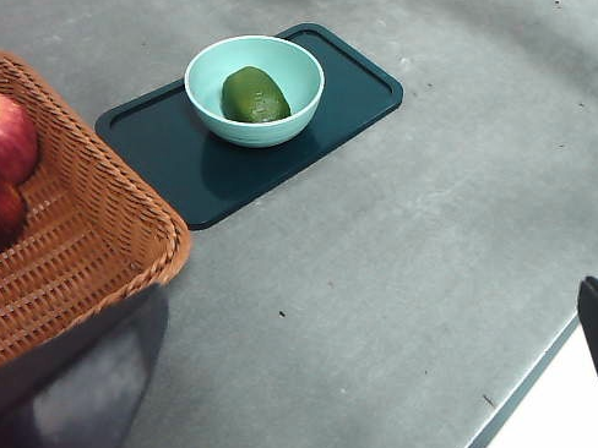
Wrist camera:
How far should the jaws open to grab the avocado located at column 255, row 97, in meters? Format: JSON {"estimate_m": 0.056}
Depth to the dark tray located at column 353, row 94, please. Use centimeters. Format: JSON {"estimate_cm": 57.5}
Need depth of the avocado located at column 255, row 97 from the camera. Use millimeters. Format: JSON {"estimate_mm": 501}
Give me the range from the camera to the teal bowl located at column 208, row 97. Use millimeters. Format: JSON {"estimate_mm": 518}
